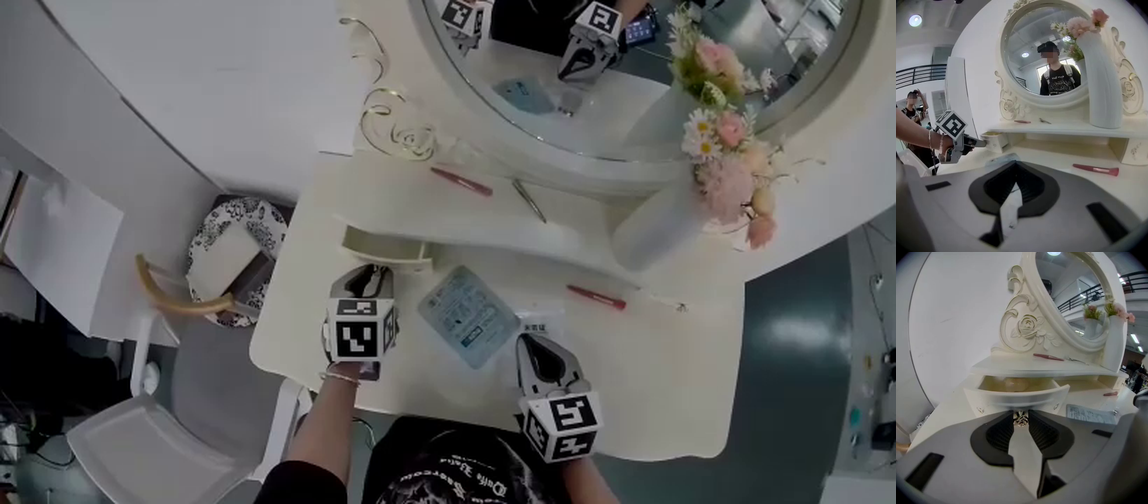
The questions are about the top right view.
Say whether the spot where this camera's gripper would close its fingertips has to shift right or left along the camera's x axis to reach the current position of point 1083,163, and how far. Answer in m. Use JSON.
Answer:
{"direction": "right", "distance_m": 0.171}

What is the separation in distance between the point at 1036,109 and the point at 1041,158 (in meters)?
0.197

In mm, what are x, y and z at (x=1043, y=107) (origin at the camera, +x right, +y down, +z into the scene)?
(85, -73, 284)

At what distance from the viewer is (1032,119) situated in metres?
0.338

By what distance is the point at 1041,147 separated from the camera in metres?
0.276

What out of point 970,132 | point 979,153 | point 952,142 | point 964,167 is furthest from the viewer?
point 970,132

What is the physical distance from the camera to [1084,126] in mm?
163

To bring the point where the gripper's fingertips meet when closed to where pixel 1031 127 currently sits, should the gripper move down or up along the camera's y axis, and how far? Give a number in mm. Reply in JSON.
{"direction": "up", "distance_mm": 48}

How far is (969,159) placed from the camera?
0.266 metres

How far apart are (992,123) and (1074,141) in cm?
54.5

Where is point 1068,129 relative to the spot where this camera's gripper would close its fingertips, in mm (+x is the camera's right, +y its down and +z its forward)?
(130, -44, 69)

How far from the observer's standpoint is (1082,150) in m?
0.198

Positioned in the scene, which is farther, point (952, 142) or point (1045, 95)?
point (1045, 95)

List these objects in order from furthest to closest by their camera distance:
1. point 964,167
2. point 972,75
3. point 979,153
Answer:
1. point 972,75
2. point 979,153
3. point 964,167

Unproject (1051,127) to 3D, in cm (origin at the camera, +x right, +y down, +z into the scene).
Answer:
(8.9, 0.5, 21.4)

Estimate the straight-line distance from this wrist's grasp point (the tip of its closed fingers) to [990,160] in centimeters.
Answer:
18.8

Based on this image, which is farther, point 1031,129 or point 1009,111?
point 1009,111

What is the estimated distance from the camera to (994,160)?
244 mm

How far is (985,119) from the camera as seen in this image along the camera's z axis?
0.630m

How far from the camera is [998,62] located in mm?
331

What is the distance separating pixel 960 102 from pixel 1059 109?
3.527 feet

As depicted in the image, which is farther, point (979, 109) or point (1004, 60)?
point (979, 109)

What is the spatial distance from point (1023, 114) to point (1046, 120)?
116mm

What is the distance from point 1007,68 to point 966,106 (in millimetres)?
828

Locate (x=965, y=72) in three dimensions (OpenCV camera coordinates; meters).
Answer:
(-0.747, -0.720, 0.722)

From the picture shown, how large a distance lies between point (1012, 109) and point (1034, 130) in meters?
0.209

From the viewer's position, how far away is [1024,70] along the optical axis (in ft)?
1.013
